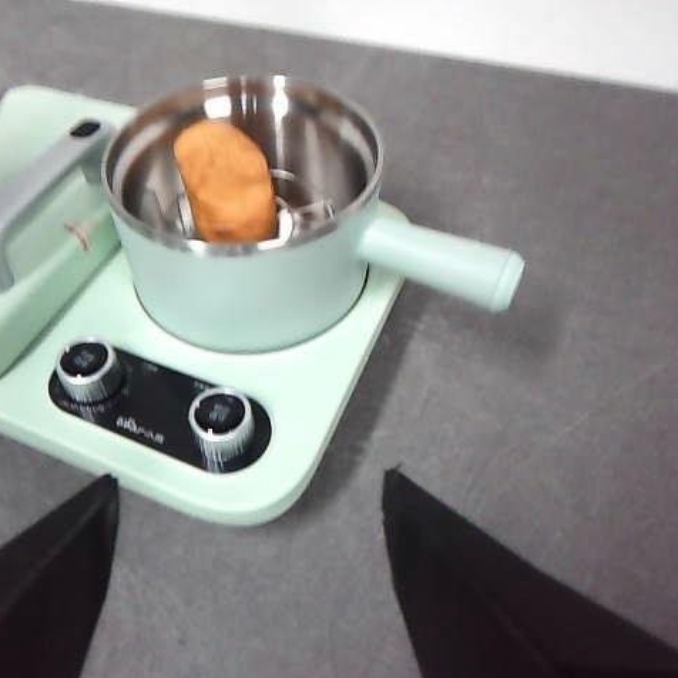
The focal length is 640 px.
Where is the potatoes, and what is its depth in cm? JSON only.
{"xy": [225, 178], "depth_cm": 35.3}
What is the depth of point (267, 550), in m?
0.360
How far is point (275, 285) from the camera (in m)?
0.333
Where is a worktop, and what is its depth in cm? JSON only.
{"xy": [577, 428], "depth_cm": 39.4}
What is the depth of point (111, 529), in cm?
12.0
